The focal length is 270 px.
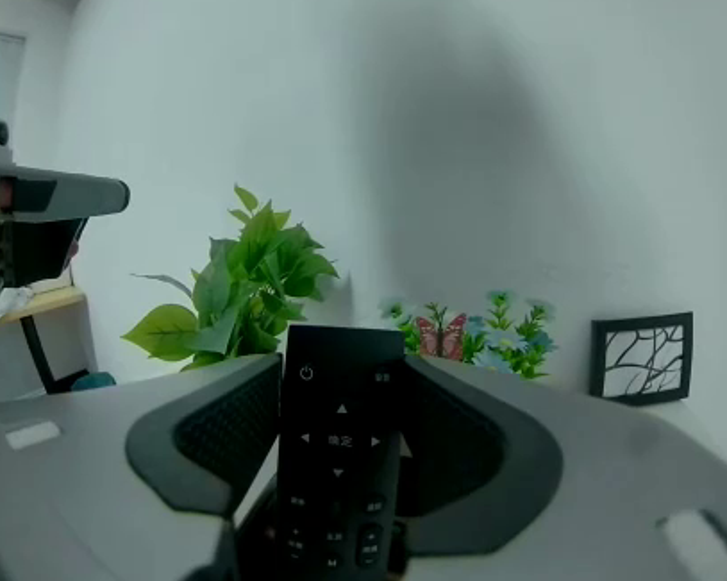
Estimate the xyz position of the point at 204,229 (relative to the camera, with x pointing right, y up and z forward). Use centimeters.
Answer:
(-31.8, 11.1, 47.8)

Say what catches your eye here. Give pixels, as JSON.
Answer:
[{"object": "black remote control", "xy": [334, 488]}]

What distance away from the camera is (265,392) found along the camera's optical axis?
9.3cm

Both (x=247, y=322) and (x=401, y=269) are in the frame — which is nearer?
(x=247, y=322)

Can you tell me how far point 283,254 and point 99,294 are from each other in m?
1.136

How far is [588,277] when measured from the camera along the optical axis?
11.16 inches

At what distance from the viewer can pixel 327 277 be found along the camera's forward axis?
1.345 ft

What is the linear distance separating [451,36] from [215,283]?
1.382 feet

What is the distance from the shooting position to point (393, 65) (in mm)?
272

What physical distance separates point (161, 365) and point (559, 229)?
1.033 meters

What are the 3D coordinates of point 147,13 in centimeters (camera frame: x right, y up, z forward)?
(-64.5, 77.3, 37.8)

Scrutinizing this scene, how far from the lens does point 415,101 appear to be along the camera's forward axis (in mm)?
282

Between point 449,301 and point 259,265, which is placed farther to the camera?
point 449,301

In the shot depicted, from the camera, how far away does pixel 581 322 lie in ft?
0.986

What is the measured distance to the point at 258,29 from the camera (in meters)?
0.307

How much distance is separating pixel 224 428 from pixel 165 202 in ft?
2.139

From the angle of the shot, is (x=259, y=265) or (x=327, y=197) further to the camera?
(x=327, y=197)

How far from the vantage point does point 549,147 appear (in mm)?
251
